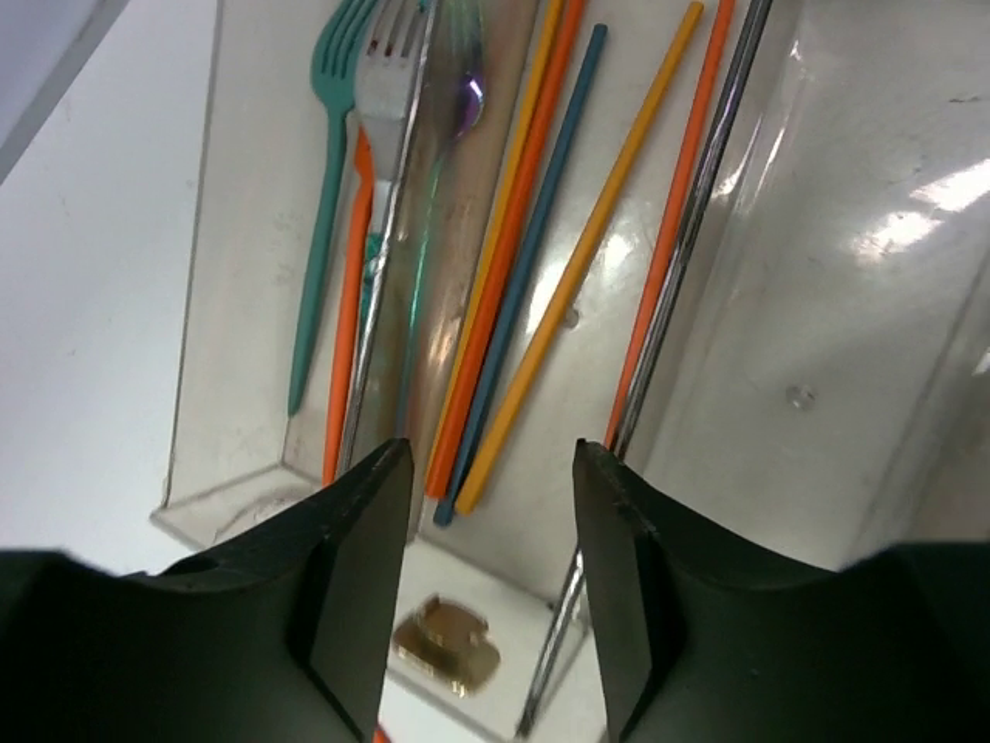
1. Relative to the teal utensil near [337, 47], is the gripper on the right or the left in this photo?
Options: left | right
right
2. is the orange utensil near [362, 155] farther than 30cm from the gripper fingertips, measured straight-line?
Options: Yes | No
No
